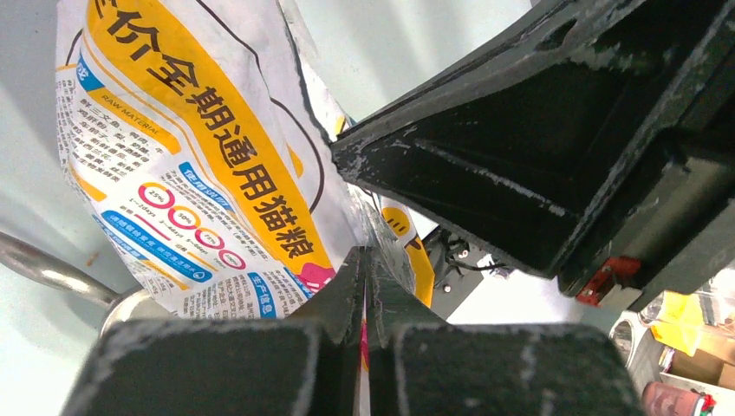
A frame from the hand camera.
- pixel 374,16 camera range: 443 millimeters
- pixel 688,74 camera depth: 73 millimeters
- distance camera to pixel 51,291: 298 millimeters
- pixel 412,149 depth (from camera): 119 millimeters
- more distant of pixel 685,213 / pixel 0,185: pixel 0,185
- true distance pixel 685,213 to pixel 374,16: 433 millimeters
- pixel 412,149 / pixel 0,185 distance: 332 millimeters
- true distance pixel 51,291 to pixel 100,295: 44 millimeters
